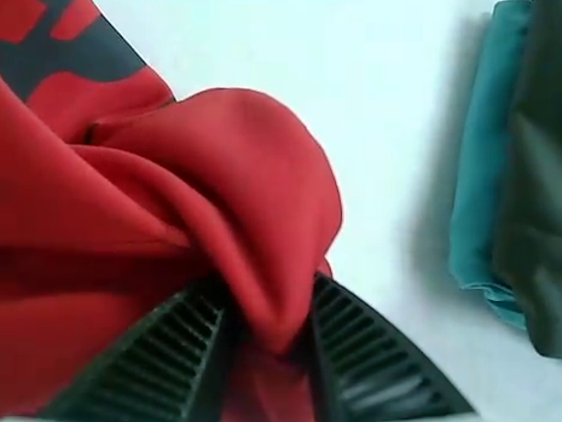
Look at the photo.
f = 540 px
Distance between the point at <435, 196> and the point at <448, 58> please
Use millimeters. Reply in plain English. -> The real-world distance between the point at <435, 196> and the point at <448, 58> is approximately 65 millimeters.
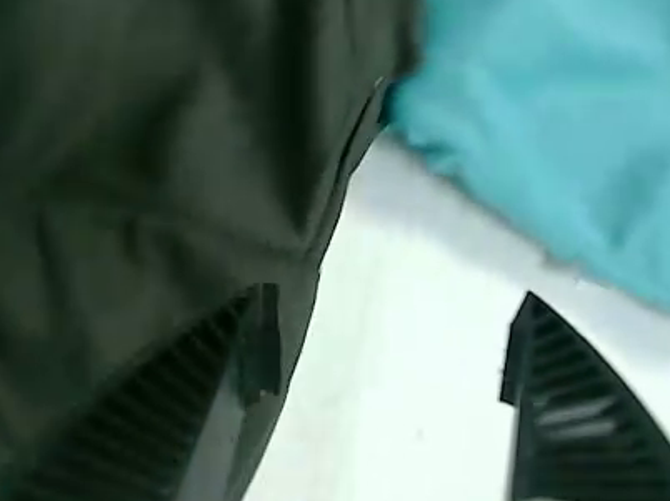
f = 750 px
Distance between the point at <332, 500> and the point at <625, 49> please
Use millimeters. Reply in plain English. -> The real-world distance between the point at <332, 500> and the point at <625, 49> is approximately 179 millimeters.
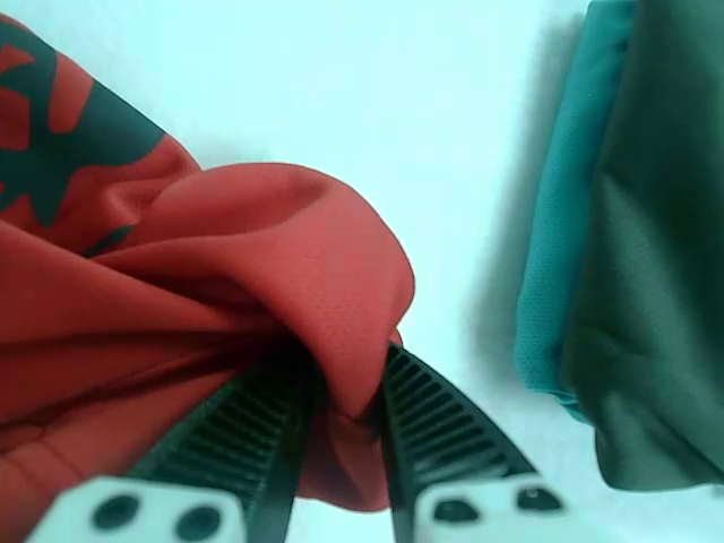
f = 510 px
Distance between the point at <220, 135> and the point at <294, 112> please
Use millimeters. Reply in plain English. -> The real-world distance between the point at <220, 135> and the point at <294, 112> is approximately 25 millimeters.
